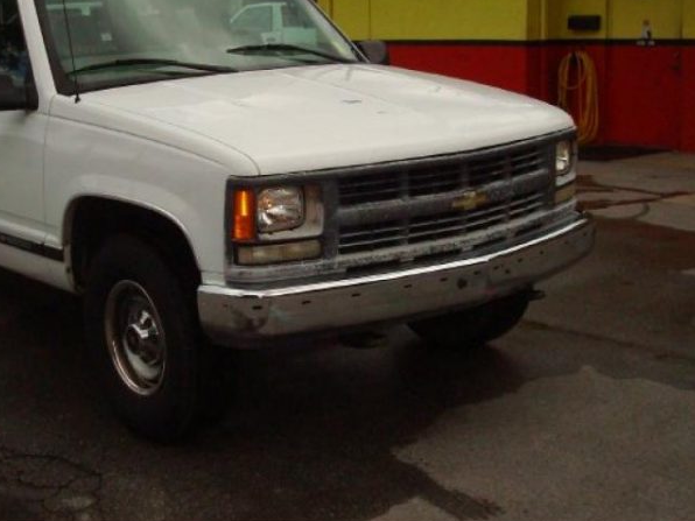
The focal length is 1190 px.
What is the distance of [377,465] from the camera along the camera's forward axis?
15.3 feet

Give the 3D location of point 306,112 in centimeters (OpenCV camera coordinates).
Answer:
(-16, -59, 472)

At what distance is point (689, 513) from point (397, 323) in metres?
1.21

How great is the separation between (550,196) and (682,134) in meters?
8.60

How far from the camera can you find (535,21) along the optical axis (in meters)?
14.2

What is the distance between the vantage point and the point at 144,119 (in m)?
4.61

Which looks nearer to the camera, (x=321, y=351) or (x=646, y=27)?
(x=321, y=351)

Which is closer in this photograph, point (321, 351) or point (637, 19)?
point (321, 351)

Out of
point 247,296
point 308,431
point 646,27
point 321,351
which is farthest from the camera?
point 646,27

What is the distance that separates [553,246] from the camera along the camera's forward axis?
5.08m

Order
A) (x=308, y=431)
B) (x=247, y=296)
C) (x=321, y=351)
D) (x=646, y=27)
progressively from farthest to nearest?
(x=646, y=27) → (x=321, y=351) → (x=308, y=431) → (x=247, y=296)

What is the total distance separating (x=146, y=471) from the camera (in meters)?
4.57

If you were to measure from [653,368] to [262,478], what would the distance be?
222 centimetres

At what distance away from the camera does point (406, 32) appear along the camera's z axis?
15.6 meters

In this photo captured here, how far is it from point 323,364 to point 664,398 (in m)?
1.60

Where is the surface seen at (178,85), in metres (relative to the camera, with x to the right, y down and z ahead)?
(-0.73, -0.76, 5.11)

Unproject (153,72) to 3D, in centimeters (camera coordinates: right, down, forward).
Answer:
(-87, -84, 525)

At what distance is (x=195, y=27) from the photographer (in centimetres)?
557

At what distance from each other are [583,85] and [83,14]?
9.65 metres

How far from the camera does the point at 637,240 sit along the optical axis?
870 cm

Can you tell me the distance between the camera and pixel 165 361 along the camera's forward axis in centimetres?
462

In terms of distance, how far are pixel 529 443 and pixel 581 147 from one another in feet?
30.8

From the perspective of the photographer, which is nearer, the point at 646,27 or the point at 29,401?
the point at 29,401
